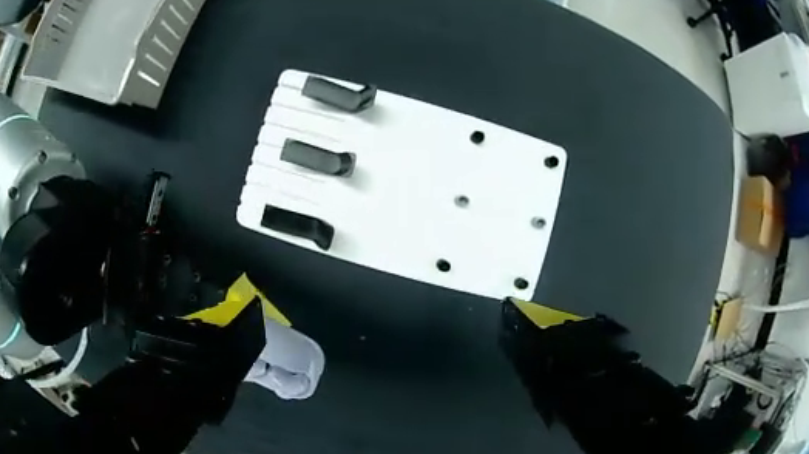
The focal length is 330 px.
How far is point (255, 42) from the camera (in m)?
0.32
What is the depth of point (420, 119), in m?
0.30
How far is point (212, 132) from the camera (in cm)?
30.9
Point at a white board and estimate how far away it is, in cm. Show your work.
Location: (429, 196)
Edges: (381, 269), (428, 104)
Size in the image = sqrt((428 - 381)**2 + (269 - 104)**2) = 172 px
True size ~ 15.9 cm
Depth = focal length * true size / size in the image = 330 * 15.9 / 172 = 30.5 cm
